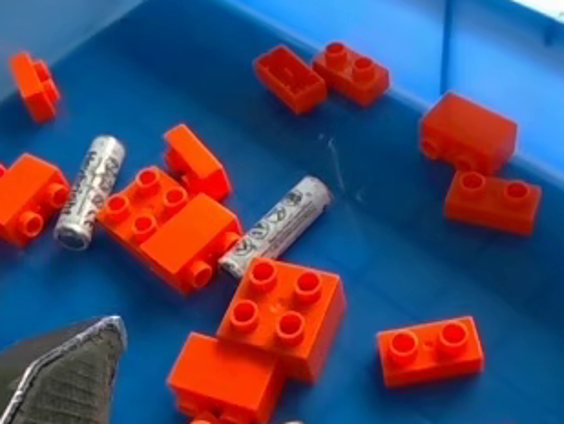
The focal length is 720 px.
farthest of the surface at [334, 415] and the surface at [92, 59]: The surface at [92, 59].
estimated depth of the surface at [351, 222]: 10.2 inches.
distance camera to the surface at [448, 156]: 10.4 inches.
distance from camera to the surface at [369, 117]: 11.3 inches.
